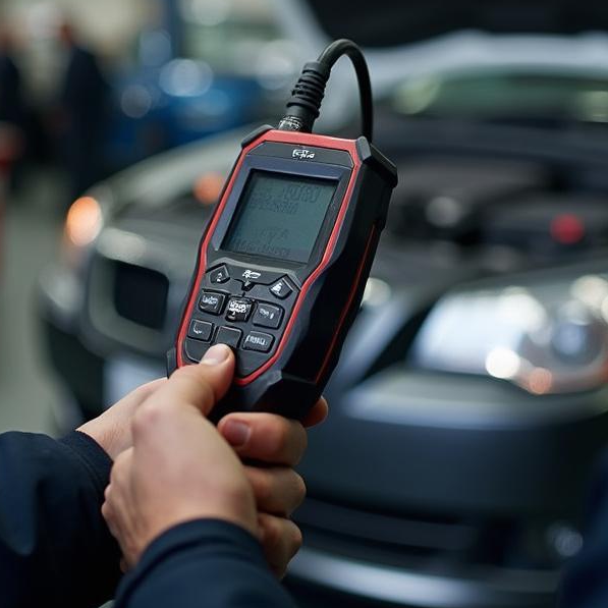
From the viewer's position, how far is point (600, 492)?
48 cm

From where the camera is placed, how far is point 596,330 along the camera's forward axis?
6.11 ft

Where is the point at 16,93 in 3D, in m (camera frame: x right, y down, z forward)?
(-2.60, -1.91, 9.41)

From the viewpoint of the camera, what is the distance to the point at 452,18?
9.09 feet

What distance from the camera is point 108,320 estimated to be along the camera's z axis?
2311mm

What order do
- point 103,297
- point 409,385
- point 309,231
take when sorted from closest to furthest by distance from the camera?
point 309,231 < point 409,385 < point 103,297

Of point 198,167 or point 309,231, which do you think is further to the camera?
point 198,167

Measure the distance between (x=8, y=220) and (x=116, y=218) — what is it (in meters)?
5.45

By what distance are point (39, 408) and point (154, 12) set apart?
16.1ft

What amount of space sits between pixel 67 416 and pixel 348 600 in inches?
31.9

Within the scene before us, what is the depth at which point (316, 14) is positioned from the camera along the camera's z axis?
285 cm

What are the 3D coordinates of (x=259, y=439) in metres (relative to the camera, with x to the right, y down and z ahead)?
(-0.03, 0.08, 0.65)

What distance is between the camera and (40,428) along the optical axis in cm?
309

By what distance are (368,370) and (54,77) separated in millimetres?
10683

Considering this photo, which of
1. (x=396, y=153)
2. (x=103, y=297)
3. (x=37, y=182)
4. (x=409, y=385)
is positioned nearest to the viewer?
(x=409, y=385)

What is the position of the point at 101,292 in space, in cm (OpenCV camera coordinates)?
(-46, -3, 236)

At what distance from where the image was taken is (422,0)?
277 centimetres

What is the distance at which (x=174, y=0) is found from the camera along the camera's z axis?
748 centimetres

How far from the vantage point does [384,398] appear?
6.07 ft

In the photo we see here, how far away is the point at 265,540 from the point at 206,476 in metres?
0.07

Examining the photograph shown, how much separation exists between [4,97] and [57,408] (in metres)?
7.24

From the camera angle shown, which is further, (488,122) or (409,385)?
(488,122)

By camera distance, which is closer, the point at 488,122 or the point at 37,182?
the point at 488,122
